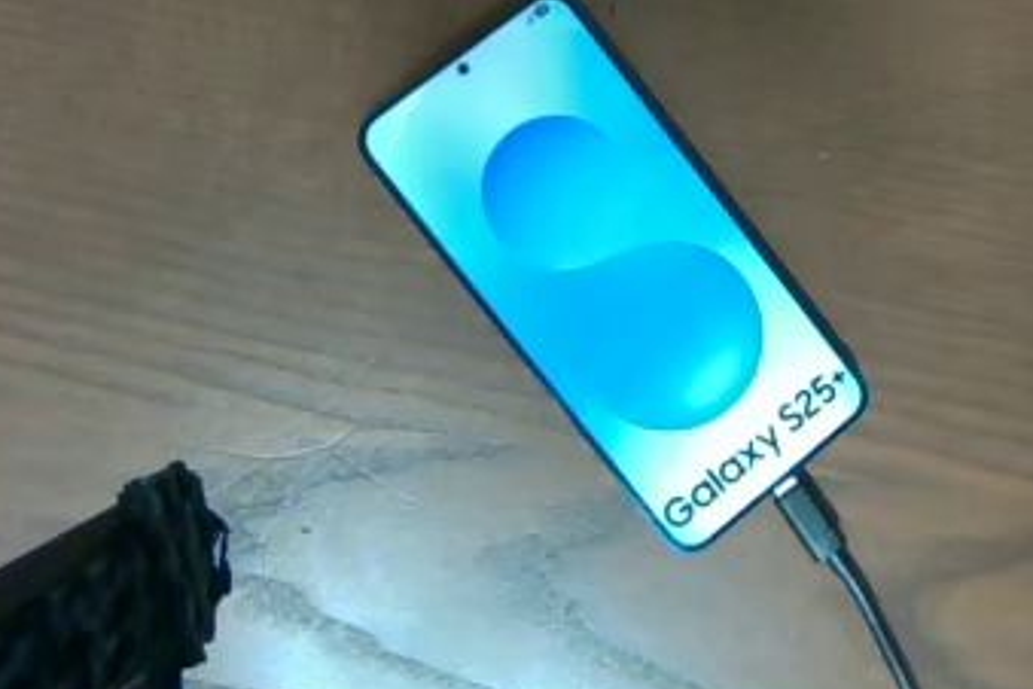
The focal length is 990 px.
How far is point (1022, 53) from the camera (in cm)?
32.1
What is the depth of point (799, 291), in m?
0.297
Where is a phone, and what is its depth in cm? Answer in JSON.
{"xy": [537, 163], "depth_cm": 28.5}
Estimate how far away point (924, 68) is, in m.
0.315
